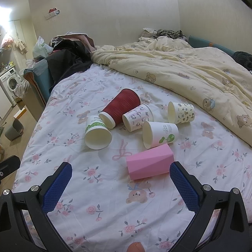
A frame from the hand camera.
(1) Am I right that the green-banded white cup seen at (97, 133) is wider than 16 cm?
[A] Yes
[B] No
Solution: [B]
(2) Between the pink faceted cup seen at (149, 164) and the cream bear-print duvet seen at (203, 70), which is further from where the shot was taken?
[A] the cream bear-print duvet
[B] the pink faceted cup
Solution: [A]
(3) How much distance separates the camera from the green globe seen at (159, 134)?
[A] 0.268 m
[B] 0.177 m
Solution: [A]
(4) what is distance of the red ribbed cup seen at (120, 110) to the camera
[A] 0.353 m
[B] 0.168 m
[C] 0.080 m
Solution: [A]
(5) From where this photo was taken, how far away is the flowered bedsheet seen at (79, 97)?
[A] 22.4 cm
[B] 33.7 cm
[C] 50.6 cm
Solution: [C]
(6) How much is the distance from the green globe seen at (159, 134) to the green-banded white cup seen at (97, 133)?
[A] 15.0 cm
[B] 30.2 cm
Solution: [A]
